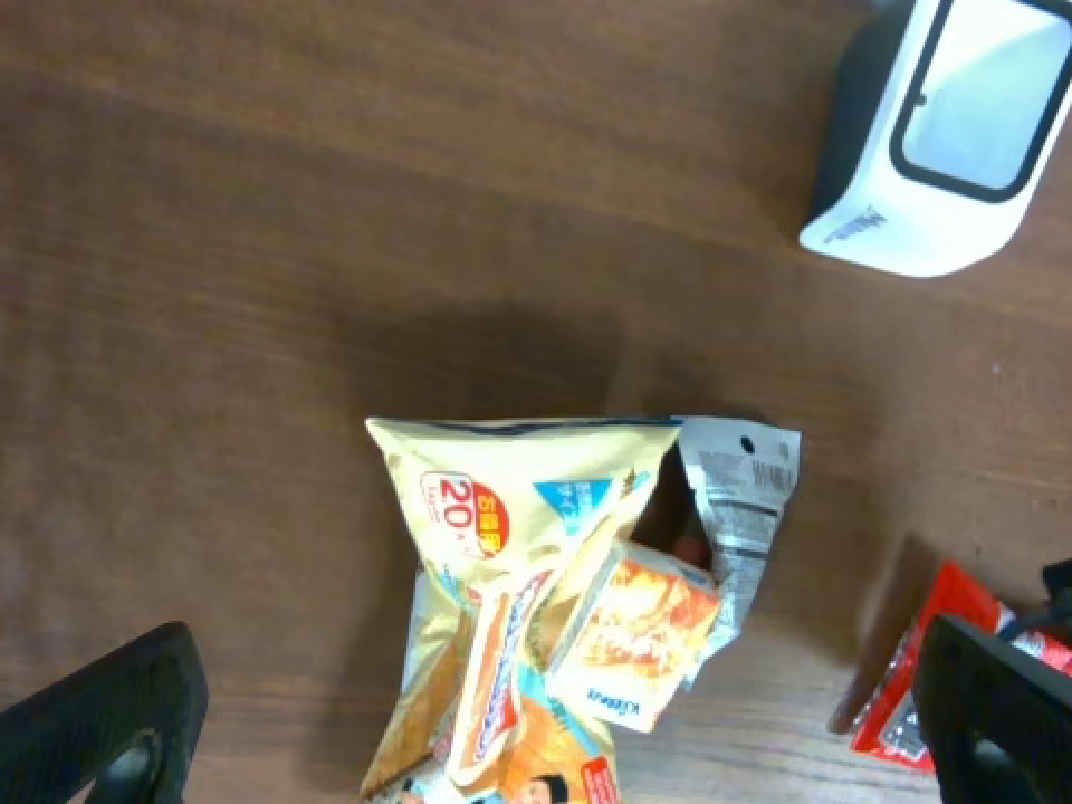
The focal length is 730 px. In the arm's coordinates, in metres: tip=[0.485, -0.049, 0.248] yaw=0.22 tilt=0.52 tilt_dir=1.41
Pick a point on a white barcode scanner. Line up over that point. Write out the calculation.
White barcode scanner: pixel (961, 68)
Spot straight below the gripper: (461, 504)
Error right in the image: about 0.211 m
Error up in the image: about 0.186 m
Image right, in the arm's axes = (cos(yaw), sin(yaw)) = (cos(0.22), sin(0.22)) = (0.976, 0.218)
Image up, in the arm's axes = (-sin(yaw), cos(yaw)) = (-0.218, 0.976)
Move = error right * image right + error up * image up = 0.211 * (0.976, 0.218) + 0.186 * (-0.218, 0.976) = (0.165, 0.228) m
New position = tip + move = (0.485, -0.049) + (0.165, 0.228) = (0.650, 0.179) m
Length of the move = sqrt(0.165^2 + 0.228^2) = 0.281 m
Lined up to begin with (within 0.02 m)? 0.281 >= 0.02, so no
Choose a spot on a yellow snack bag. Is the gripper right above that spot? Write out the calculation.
Yellow snack bag: pixel (525, 492)
Spot straight below the gripper: (461, 504)
Error right in the image: about 0.025 m
Error up in the image: about 0.004 m
Image right, in the arm's axes = (cos(yaw), sin(yaw)) = (cos(0.22), sin(0.22)) = (0.976, 0.218)
Image up, in the arm's axes = (-sin(yaw), cos(yaw)) = (-0.218, 0.976)
Move = error right * image right + error up * image up = 0.025 * (0.976, 0.218) + 0.004 * (-0.218, 0.976) = (0.024, 0.009) m
New position = tip + move = (0.485, -0.049) + (0.024, 0.009) = (0.509, -0.040) m
Length of the move = sqrt(0.024^2 + 0.009^2) = 0.026 m
Lined up (within 0.02 m)? 0.026 >= 0.02, so no
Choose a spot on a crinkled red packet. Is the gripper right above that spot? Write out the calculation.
Crinkled red packet: pixel (887, 724)
Spot straight below the gripper: (461, 504)
Error right in the image: about 0.231 m
Error up in the image: about -0.128 m
Image right, in the arm's axes = (cos(yaw), sin(yaw)) = (cos(0.22), sin(0.22)) = (0.976, 0.218)
Image up, in the arm's axes = (-sin(yaw), cos(yaw)) = (-0.218, 0.976)
Move = error right * image right + error up * image up = 0.231 * (0.976, 0.218) + (-0.128) * (-0.218, 0.976) = (0.253, -0.075) m
New position = tip + move = (0.485, -0.049) + (0.253, -0.075) = (0.738, -0.124) m
Length of the move = sqrt(0.253^2 + (-0.075)^2) = 0.264 m
Lined up (within 0.02 m)? 0.264 >= 0.02, so no
